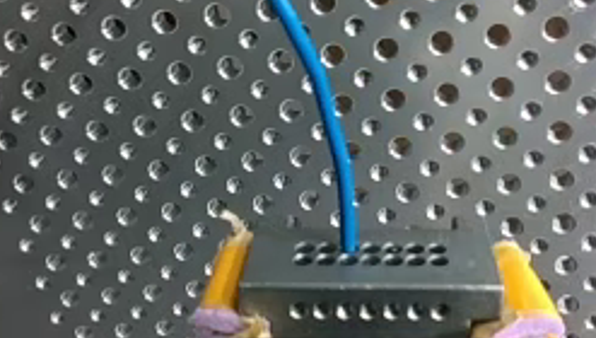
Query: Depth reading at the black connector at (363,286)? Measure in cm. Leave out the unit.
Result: 11.6
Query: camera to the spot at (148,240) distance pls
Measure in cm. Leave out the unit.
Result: 32.2
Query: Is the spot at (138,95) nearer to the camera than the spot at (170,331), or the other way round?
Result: spot at (138,95)
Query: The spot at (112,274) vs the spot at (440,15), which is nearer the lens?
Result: spot at (440,15)
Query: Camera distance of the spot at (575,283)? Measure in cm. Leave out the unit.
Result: 29.4
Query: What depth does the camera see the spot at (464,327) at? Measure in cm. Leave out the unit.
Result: 11.8
